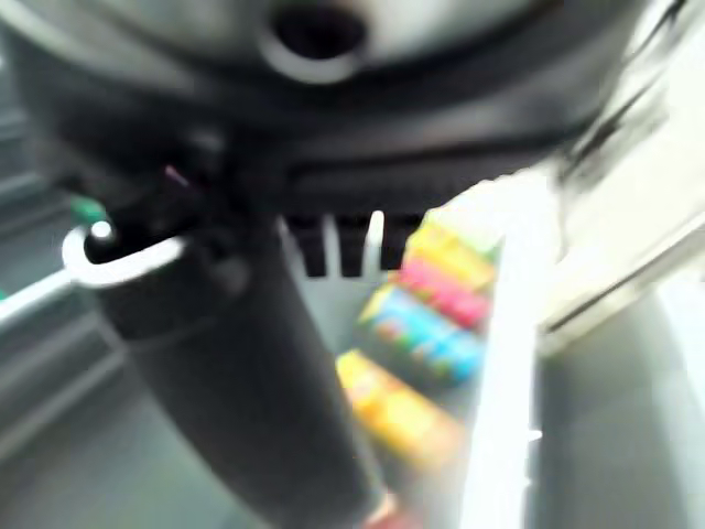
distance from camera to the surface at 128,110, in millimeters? About 47 mm from the camera.
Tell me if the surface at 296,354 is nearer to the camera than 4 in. Yes.
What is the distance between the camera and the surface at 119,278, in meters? Roughly 0.063 m from the viewpoint.
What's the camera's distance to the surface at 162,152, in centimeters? Approximately 5.3 cm.
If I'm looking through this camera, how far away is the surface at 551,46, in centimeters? Roughly 4.4 cm.
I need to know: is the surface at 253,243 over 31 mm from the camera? Yes.
